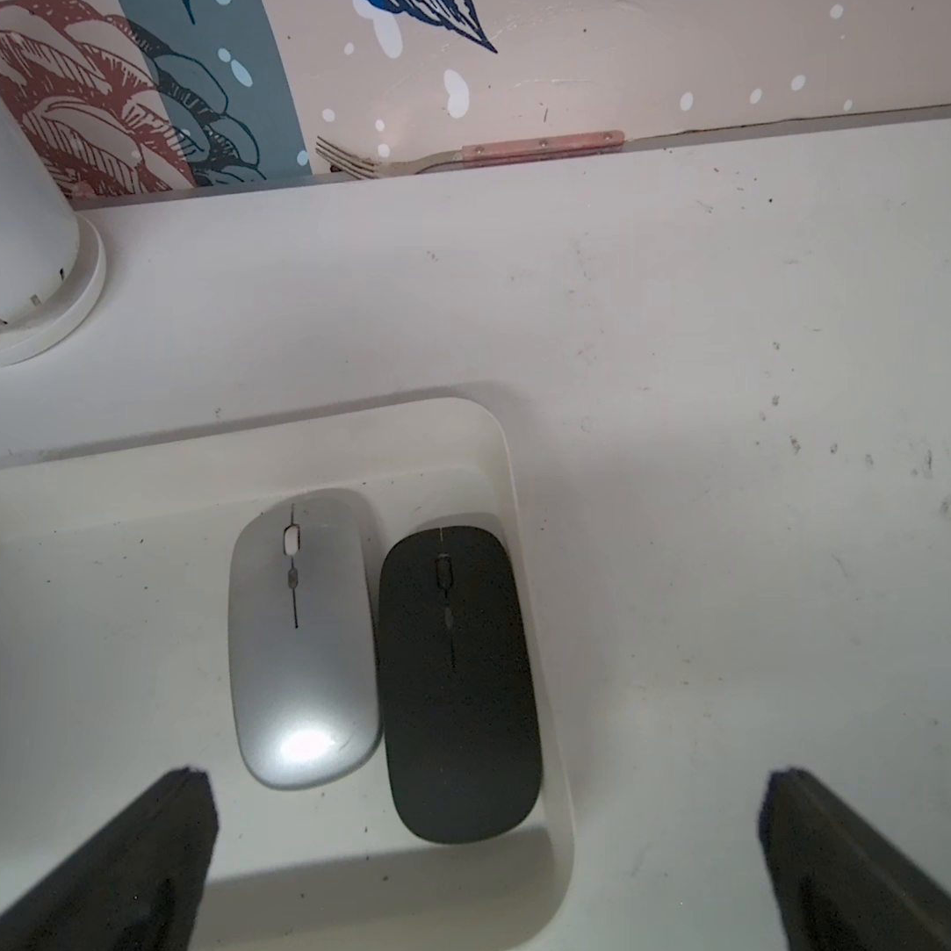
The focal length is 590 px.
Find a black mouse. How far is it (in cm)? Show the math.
Position in the image: (457, 703)
Edge pixels: (378, 695), (531, 674)
Size in the image = √((531 - 378)² + (695 - 674)²) = 154 px
True size ≈ 5.9 cm
Depth = focal length · true size / size in the image = 590 · 5.9 / 154 = 22.6 cm
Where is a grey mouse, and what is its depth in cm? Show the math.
Position in the image: (299, 615)
Edge pixels: (229, 648), (372, 638)
Size in the image = √((372 - 229)² + (648 - 638)²) = 143 px
True size ≈ 5.7 cm
Depth = focal length · true size / size in the image = 590 · 5.7 / 143 = 23.5 cm
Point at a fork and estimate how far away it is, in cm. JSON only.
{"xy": [551, 151], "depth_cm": 43.5}
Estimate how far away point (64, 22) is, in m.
0.369
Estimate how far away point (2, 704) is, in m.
0.249
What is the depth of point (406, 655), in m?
0.229
